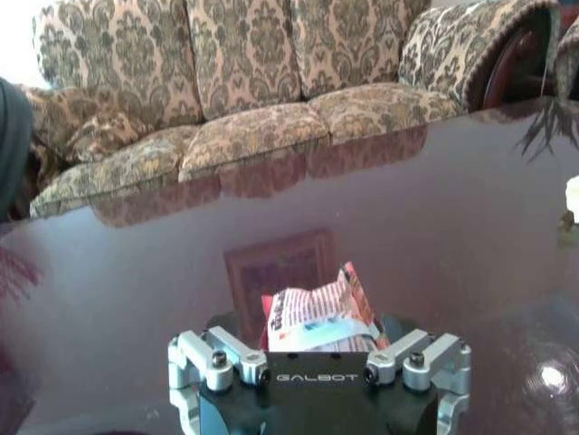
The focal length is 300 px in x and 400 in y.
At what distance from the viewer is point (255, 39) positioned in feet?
4.95

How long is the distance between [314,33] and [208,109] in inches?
24.50

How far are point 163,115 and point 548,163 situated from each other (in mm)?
1538

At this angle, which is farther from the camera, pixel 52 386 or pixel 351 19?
pixel 351 19

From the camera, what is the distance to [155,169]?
1.05 meters

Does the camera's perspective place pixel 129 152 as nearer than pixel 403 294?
No

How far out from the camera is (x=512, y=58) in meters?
1.06

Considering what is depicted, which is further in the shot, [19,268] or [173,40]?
[173,40]

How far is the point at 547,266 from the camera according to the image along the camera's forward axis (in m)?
0.32

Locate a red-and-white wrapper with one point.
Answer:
(316, 317)

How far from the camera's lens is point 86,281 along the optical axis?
17.72 inches

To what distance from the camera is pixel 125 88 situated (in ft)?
4.85

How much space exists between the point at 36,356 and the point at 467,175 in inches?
25.73

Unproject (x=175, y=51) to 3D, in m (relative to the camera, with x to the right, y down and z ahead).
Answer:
(-0.592, -0.649, 1.490)

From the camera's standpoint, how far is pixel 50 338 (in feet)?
1.20

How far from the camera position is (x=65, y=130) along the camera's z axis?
1.16 m

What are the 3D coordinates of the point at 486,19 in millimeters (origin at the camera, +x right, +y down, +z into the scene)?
(707, -553, 1068)

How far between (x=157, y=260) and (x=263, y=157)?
62.0 centimetres
